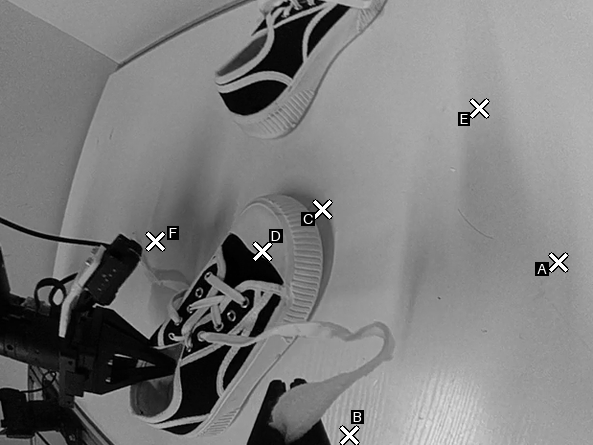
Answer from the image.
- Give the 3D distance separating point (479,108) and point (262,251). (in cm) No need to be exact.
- 21 centimetres or so.
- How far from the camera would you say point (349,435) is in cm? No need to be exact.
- Maybe 22 centimetres.
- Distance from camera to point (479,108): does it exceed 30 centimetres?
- No.
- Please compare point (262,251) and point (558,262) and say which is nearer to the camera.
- It's point (558,262).
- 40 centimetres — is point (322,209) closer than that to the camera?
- Yes.
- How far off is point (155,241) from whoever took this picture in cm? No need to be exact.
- Looks like 40 centimetres.
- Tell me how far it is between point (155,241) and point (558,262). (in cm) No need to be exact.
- Roughly 43 centimetres in a straight line.
